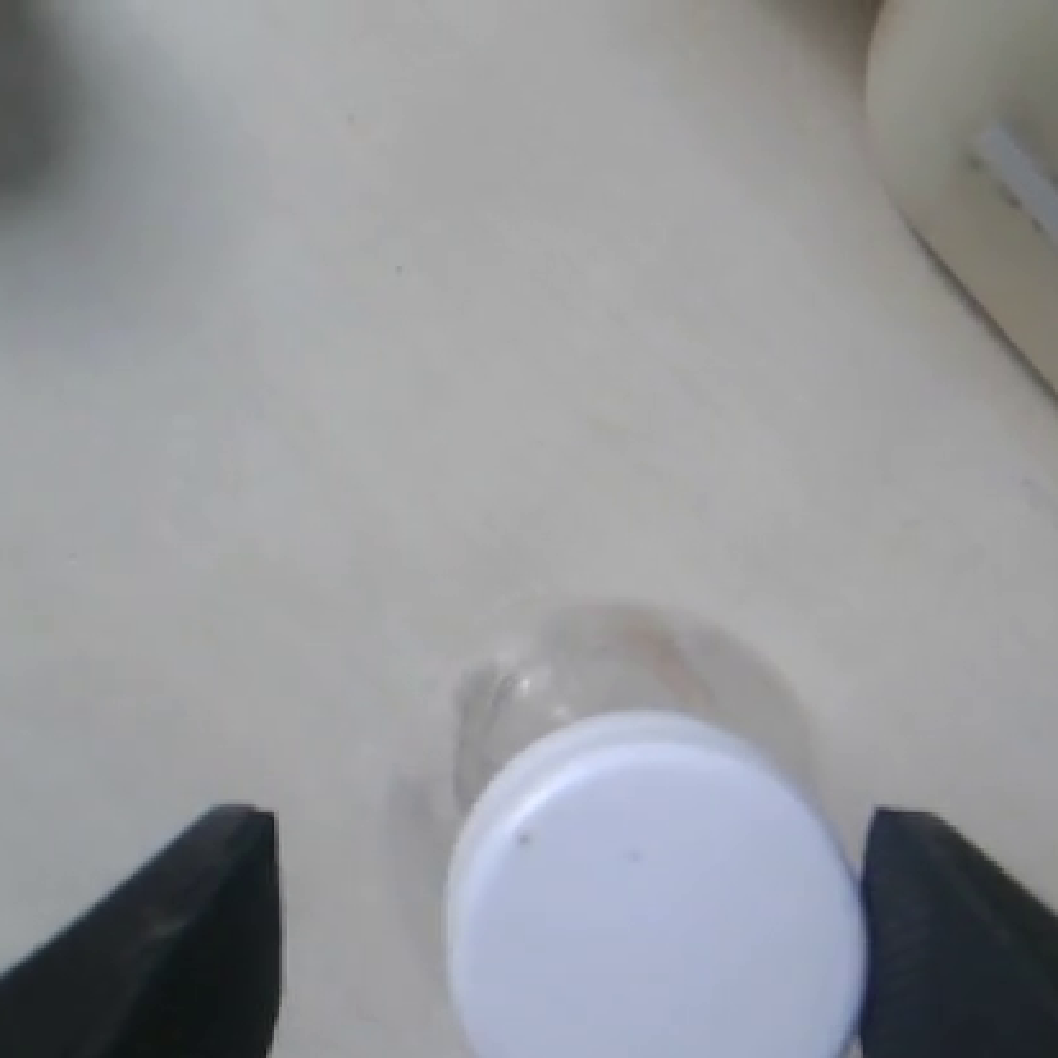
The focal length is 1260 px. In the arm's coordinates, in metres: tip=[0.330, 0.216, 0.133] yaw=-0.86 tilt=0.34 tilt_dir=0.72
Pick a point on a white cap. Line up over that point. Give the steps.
White cap: pixel (657, 969)
Where the gripper would land: (577, 897)
Gap right in the image ≈ 0.007 m
Gap up in the image ≈ -0.004 m
Image right, in the arm's axes = (cos(yaw), sin(yaw)) = (cos(-0.86), sin(-0.86)) = (0.652, -0.758)
Image up, in the arm's axes = (-sin(yaw), cos(yaw)) = (0.758, 0.652)
Move = gap right × image right + gap up × image up = 0.007 × (0.652, -0.758) + (-0.004) × (0.758, 0.652) = (0.002, -0.008) m
New position = tip + move = (0.330, 0.216) + (0.002, -0.008) = (0.332, 0.208) m
Distance to move = √(0.002² + (-0.008)²) = 0.008 m
Lined up to begin with (within 0.02 m)? 0.008 < 0.02, so yes
